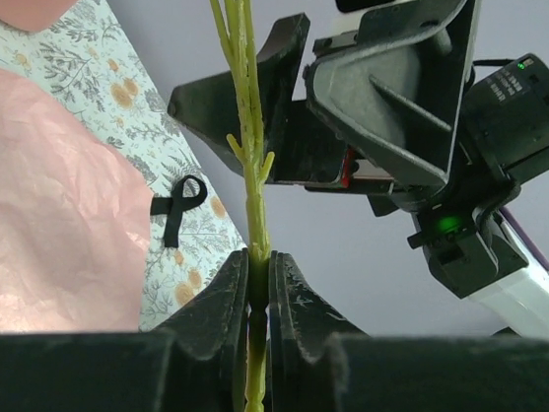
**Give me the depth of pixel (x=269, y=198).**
about 30.3 inches

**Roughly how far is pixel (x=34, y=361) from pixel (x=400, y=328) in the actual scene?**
about 33.1 inches

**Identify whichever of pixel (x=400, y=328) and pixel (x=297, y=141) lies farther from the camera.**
pixel (x=400, y=328)

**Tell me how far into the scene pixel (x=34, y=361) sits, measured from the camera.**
about 1.2 inches

